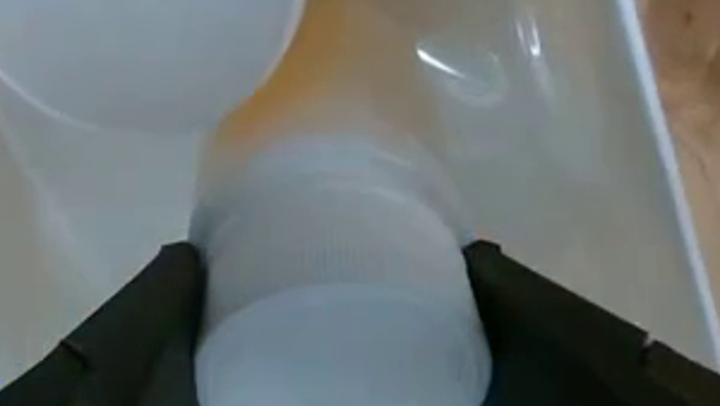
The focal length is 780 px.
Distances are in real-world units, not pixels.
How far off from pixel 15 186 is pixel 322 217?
0.13 metres

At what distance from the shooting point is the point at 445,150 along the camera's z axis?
0.18 m

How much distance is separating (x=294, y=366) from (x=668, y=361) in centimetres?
3.8

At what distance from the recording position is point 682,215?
182 millimetres

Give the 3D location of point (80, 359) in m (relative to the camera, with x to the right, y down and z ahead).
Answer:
(-0.026, 0.014, 0.070)

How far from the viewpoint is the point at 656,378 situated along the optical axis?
7.3 cm

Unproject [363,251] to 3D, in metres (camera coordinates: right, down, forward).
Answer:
(0.000, 0.005, 0.088)

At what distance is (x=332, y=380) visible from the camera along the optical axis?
90 mm

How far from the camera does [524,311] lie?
86 mm

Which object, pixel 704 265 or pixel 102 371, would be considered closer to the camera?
pixel 102 371

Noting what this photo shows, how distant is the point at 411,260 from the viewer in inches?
3.52

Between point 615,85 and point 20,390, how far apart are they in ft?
0.45

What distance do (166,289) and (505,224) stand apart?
0.11 m

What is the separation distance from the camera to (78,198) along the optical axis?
0.19m

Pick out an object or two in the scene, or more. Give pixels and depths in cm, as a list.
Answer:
- white pill bottle (339, 337): 8.8 cm

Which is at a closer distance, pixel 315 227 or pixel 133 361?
pixel 133 361

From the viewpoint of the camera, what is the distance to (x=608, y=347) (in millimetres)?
78

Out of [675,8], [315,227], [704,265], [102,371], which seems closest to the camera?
[102,371]
